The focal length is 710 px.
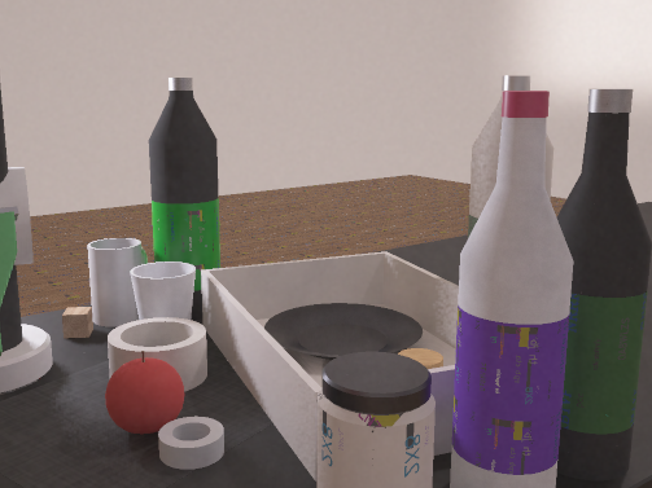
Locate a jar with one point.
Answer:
[375, 448]

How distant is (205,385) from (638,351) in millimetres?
408

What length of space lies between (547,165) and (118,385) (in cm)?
49.8

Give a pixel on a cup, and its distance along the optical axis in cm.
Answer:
(163, 291), 80.4 cm

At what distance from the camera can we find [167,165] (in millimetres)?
881

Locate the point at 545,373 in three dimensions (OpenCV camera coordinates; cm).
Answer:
(14.8, 8.7, 49.0)

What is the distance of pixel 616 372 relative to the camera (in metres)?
0.552

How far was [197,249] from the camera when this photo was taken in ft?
2.986

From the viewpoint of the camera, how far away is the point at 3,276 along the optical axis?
43.3cm

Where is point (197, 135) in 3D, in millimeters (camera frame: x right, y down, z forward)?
(-161, -137, 884)

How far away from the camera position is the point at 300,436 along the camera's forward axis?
1.932 feet

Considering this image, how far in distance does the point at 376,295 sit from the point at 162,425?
0.433m

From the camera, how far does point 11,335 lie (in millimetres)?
730

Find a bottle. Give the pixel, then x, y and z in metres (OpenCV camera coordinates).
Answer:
(184,187), at (-0.178, -0.072, 0.887)

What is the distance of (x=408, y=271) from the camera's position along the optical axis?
916 millimetres

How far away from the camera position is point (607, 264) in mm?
533

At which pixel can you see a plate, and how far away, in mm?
(342, 329), 879 mm
